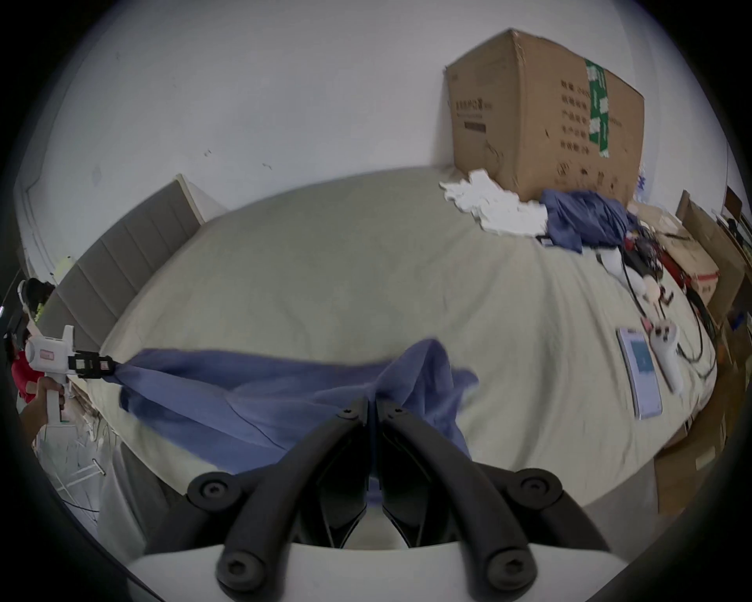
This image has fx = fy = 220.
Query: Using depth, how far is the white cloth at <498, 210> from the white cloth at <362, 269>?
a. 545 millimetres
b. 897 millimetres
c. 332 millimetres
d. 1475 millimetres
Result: c.
